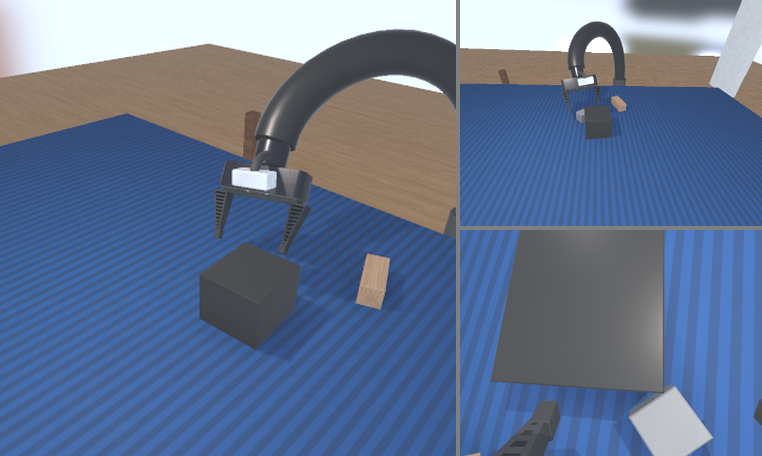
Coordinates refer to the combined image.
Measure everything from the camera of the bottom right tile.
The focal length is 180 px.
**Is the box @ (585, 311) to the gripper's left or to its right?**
Should be left.

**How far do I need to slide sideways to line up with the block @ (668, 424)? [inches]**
0.6 in right, approximately.

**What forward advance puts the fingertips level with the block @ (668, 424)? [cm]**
1.6 cm in the pointing direction.

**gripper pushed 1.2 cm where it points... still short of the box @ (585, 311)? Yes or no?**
yes

